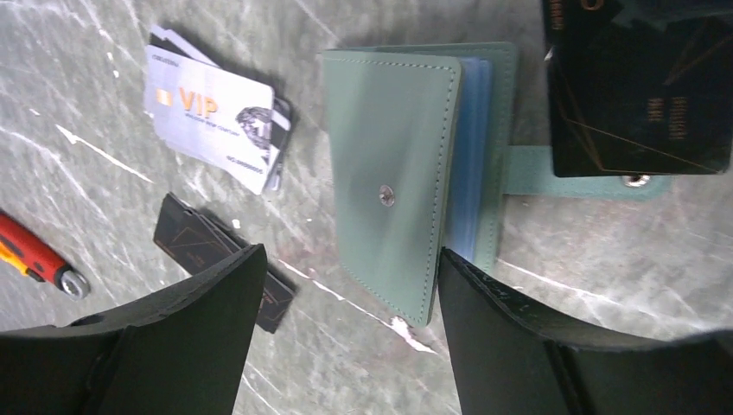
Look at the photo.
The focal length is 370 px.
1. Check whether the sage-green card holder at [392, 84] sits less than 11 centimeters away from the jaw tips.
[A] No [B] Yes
[B]
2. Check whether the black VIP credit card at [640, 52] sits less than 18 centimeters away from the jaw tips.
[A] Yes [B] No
[A]
